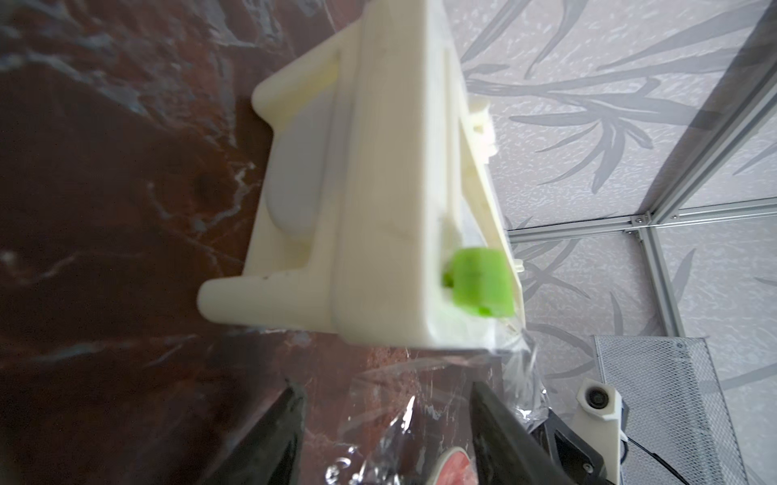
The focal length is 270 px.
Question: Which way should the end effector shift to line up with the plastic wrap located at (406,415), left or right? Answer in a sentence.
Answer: To center on the plastic wrap, the arm must translate right.

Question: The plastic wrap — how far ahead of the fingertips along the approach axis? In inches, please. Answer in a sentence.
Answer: The remaining forward travel before the fingers are even with the plastic wrap is 2.4 inches.

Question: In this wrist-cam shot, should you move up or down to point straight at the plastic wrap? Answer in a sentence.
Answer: To point right at the plastic wrap, the image-frame shift for the gripper is down.

